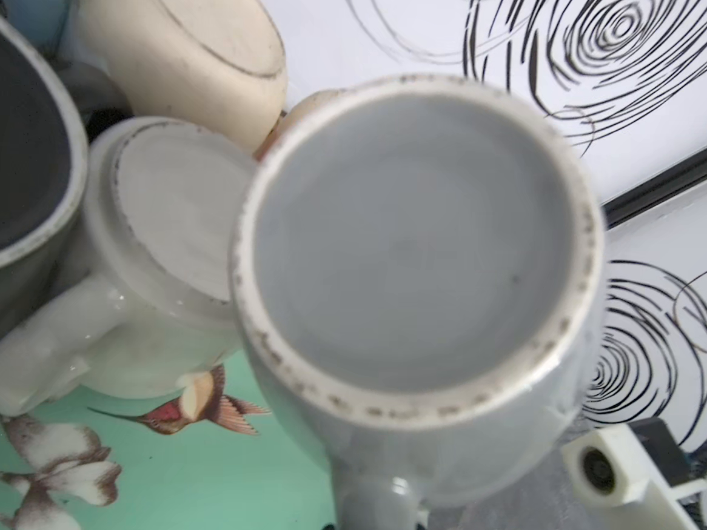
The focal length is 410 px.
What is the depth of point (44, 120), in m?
0.10
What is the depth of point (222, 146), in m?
0.16
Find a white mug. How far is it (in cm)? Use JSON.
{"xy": [137, 330], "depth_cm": 13.0}
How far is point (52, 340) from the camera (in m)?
0.11
